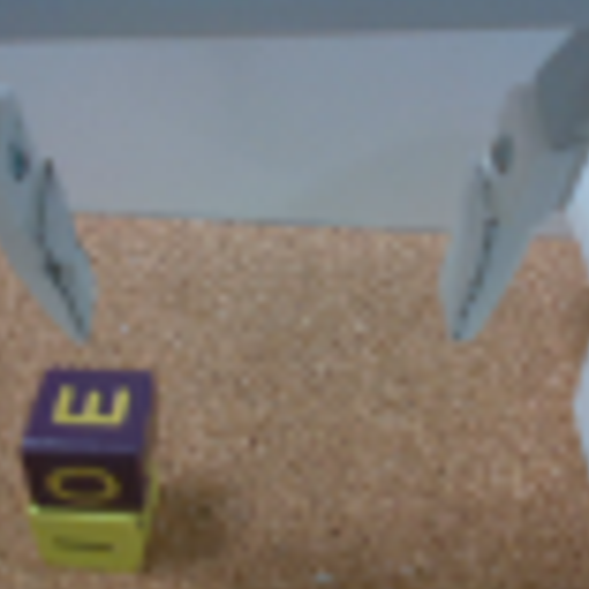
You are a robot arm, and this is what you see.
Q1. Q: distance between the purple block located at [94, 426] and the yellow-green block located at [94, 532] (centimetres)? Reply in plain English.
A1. The straight-line distance between the purple block located at [94, 426] and the yellow-green block located at [94, 532] is 4.7 centimetres.

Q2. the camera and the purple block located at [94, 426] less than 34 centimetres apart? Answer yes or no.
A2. Yes.

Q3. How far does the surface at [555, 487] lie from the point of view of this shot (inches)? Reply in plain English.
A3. The estimated depth of the surface at [555, 487] from the camera is 12.3 inches.

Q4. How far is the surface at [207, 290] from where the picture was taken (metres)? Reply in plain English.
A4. From the viewpoint of this photo, the surface at [207, 290] is 0.385 metres away.

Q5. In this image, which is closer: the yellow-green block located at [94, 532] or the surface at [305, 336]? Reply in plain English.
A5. Of the yellow-green block located at [94, 532] and the surface at [305, 336], the lower depth value goes to the yellow-green block located at [94, 532].

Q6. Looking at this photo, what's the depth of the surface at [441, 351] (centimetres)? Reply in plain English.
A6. From the lens, the surface at [441, 351] is about 36.3 centimetres away.

